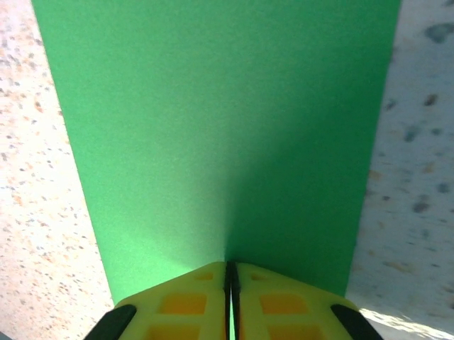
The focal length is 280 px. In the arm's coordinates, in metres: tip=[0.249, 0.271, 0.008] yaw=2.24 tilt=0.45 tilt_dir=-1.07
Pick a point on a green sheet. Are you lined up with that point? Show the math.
Green sheet: pixel (221, 117)
Going straight down, the gripper lands at: (233, 274)
Gap right in the image: about -0.003 m
Gap up in the image: about 0.053 m
Image right, in the arm's axes = (cos(yaw), sin(yaw)) = (cos(2.24), sin(2.24)) = (-0.620, 0.784)
Image up, in the arm's axes = (-sin(yaw), cos(yaw)) = (-0.784, -0.620)
Move = gap right * image right + gap up * image up = -0.003 * (-0.620, 0.784) + 0.053 * (-0.784, -0.620) = (-0.040, -0.035) m
New position = tip + move = (0.249, 0.271) + (-0.040, -0.035) = (0.209, 0.236) m
Distance to move = sqrt((-0.040)^2 + (-0.035)^2) = 0.053 m
Lined up (within 0.02 m)? 0.053 >= 0.02, so no
